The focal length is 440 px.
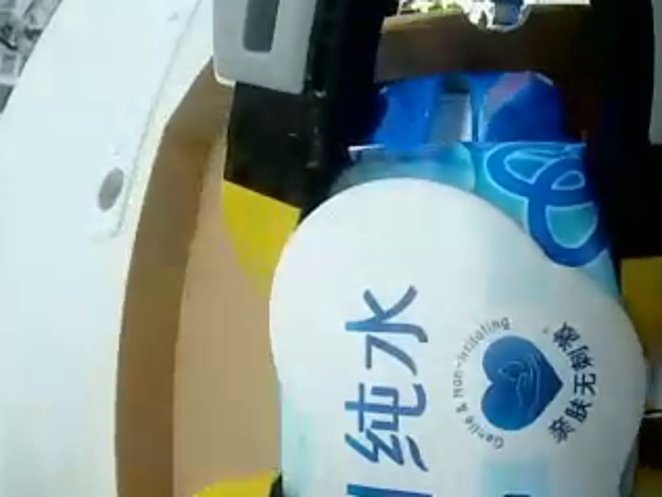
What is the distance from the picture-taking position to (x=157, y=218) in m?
0.284

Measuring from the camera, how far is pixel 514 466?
0.067 meters

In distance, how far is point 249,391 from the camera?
0.243 metres

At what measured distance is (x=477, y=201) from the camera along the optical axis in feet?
0.264

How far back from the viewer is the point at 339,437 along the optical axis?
82 millimetres

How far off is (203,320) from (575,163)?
0.239 m

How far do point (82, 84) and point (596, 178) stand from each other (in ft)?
2.061

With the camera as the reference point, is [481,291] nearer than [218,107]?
Yes

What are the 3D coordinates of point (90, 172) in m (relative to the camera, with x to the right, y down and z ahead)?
(-0.261, -0.083, 0.421)

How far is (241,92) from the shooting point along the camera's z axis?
0.279 ft

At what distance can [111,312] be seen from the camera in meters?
0.343

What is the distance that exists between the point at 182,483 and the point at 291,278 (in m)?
0.229

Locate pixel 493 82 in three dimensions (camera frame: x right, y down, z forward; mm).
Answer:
(71, -78, 184)

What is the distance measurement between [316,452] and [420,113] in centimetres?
15.8

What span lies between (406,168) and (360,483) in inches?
2.62

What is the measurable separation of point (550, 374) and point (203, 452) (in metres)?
0.237

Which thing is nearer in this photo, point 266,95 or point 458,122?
point 266,95

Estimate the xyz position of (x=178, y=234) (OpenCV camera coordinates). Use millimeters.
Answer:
(-105, -11, 291)

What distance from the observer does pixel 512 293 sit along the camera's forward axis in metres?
0.073

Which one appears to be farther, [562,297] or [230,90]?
[230,90]

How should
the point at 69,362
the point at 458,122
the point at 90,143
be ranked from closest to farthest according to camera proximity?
1. the point at 458,122
2. the point at 69,362
3. the point at 90,143

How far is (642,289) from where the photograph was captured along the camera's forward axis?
70mm

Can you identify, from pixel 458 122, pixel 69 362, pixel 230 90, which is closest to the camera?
pixel 458 122
